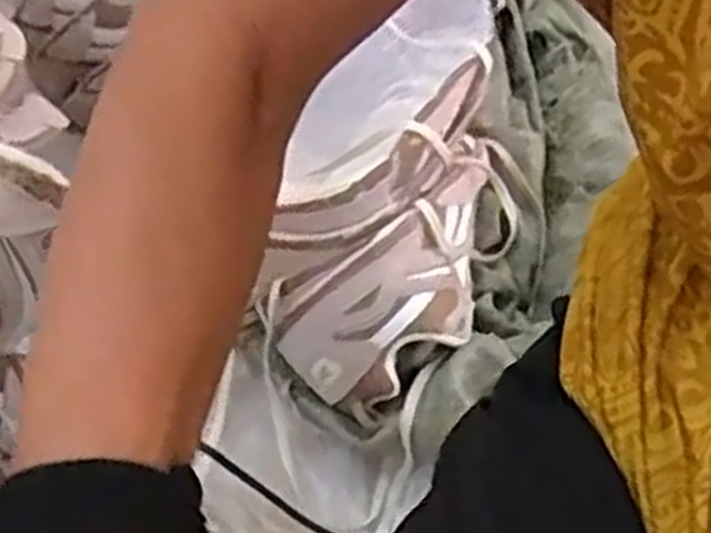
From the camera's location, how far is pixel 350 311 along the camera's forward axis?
687 mm

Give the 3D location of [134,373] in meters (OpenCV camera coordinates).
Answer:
(-0.057, 0.028, 0.263)

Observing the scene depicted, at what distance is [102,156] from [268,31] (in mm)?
57

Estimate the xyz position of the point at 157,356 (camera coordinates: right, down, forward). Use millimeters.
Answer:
(-51, 24, 267)

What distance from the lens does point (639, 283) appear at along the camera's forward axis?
355mm

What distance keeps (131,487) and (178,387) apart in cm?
2.9

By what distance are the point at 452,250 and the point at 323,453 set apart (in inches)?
7.09

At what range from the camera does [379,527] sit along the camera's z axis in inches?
26.90

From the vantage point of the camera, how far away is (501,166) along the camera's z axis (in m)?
0.832

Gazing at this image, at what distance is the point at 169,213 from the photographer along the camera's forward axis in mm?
277

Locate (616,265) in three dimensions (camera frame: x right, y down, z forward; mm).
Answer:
(97, 0, 370)

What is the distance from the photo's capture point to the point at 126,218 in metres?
0.275

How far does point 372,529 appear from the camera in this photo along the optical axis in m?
0.685

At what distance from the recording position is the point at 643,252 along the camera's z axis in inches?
14.16

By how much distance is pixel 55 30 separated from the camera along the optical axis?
0.874m
